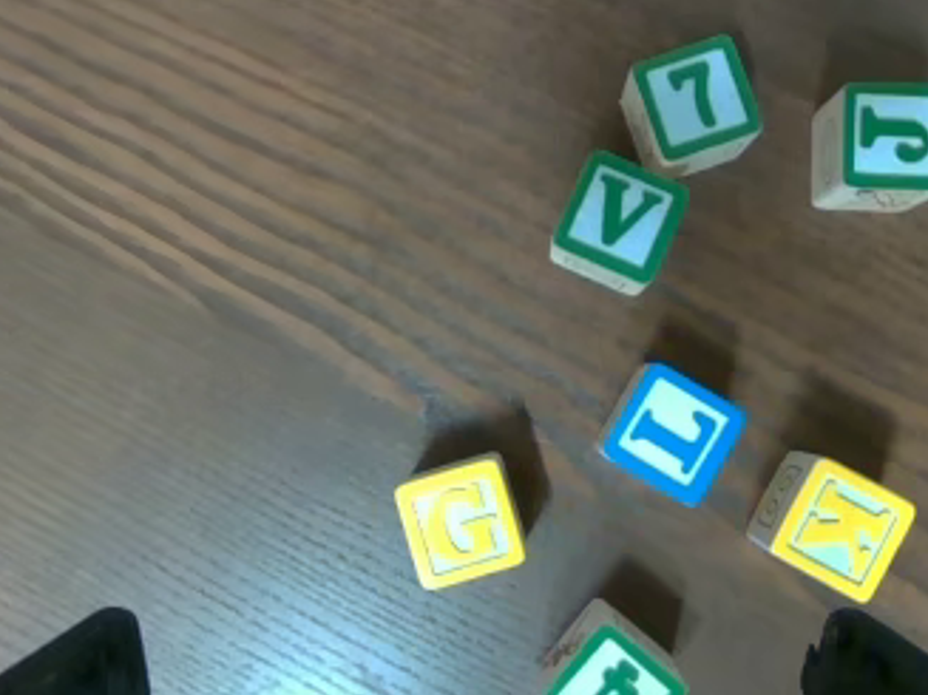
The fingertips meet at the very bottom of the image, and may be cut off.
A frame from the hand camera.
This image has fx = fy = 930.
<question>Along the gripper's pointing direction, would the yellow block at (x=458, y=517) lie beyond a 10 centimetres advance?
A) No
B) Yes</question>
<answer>B)</answer>
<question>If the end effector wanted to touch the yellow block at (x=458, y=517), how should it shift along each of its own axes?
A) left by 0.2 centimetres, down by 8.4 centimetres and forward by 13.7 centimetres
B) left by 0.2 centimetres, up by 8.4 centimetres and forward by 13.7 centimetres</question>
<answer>A)</answer>
